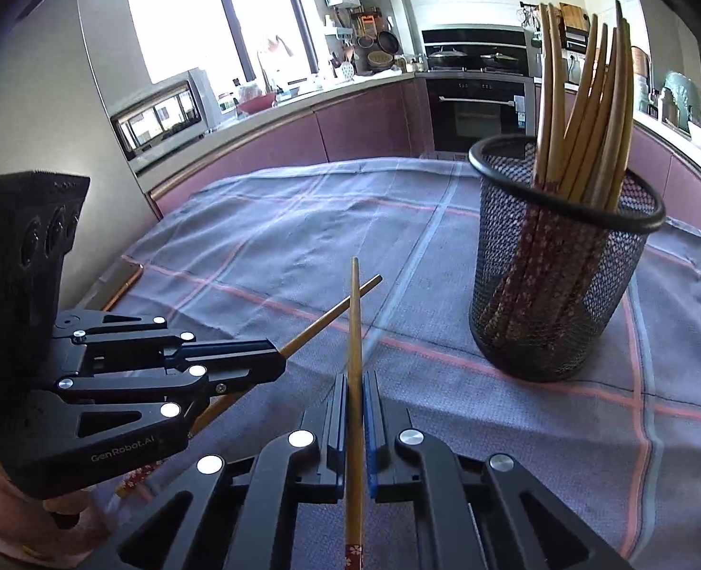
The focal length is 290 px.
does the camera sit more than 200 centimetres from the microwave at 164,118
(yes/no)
no
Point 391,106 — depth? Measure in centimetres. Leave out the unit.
166.4
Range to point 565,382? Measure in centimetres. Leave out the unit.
11.6
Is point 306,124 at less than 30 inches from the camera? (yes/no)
no
